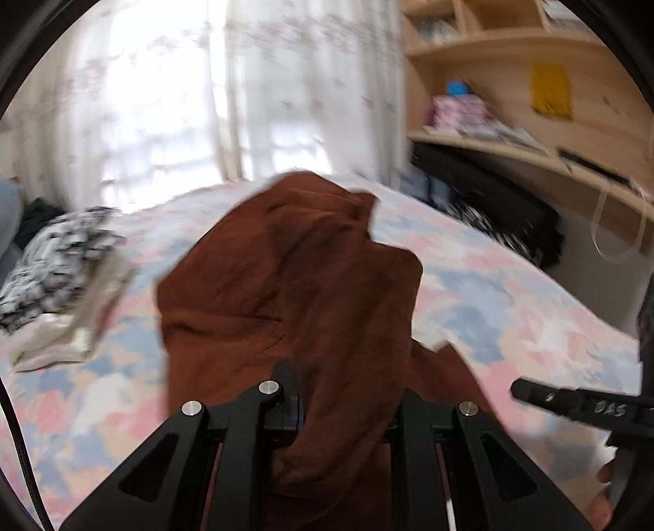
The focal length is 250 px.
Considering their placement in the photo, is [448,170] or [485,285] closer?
[485,285]

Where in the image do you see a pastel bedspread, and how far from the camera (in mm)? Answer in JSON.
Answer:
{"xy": [511, 311], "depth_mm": 314}

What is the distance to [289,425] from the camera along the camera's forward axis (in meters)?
0.068

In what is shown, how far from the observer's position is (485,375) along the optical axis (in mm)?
235

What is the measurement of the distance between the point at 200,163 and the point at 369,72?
947mm

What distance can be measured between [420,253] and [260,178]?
2.945ft

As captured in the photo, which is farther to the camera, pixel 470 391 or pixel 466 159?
pixel 466 159

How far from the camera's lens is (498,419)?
0.183 m

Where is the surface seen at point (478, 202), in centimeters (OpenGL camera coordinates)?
(59.5, 29.2, -82.3)

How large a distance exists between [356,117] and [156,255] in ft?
3.332

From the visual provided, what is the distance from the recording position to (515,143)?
578 mm

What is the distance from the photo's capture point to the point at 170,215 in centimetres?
75.2

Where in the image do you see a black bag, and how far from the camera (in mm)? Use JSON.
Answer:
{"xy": [491, 213], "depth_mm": 777}

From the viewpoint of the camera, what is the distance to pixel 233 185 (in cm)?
101.9

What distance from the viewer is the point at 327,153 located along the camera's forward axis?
1.234 metres

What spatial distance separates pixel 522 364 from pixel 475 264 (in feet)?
0.800

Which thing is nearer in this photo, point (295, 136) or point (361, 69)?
point (361, 69)

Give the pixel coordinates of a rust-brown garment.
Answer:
[294,294]

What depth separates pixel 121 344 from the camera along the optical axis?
0.282 m

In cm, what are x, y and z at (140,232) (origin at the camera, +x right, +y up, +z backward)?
(-60.1, 14.7, -64.8)
